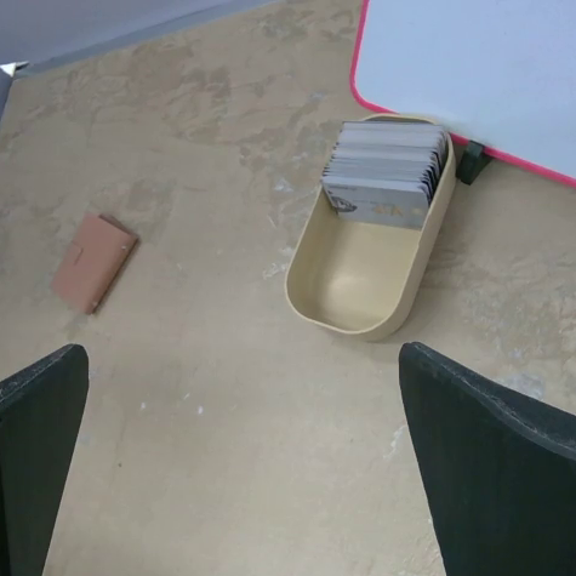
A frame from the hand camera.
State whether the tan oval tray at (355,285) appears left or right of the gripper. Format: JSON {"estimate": "right"}
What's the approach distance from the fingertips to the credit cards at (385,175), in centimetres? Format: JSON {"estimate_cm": 25.2}
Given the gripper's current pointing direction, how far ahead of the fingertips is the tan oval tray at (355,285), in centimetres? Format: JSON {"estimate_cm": 21.5}
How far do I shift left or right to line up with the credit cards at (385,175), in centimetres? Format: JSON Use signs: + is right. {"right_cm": 10.9}
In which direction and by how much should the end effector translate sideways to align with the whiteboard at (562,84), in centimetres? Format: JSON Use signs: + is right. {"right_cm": 21.6}
